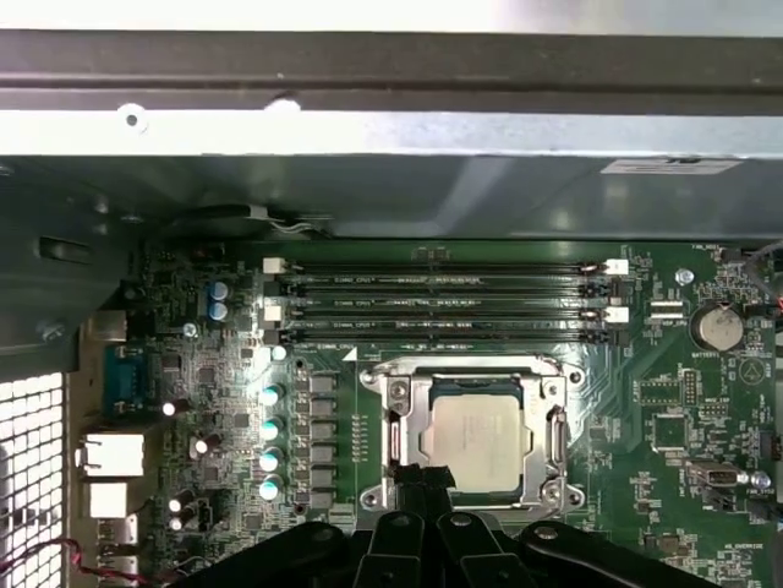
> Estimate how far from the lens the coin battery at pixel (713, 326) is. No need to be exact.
approximately 0.22 metres
